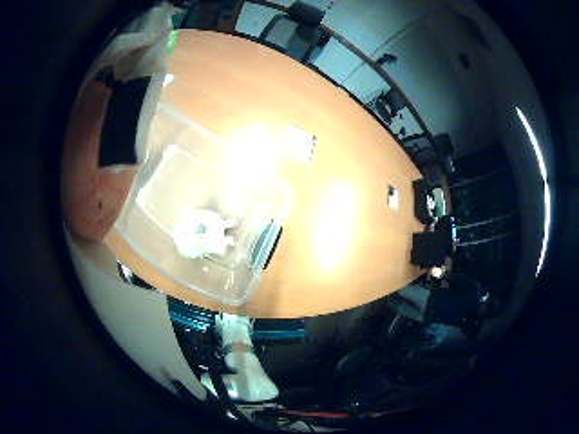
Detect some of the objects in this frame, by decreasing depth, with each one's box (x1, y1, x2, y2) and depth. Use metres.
1. black office chair: [373, 89, 407, 125], 2.080 m
2. black office chair: [413, 179, 434, 224], 1.054 m
3. white plastic object: [174, 208, 235, 259], 0.283 m

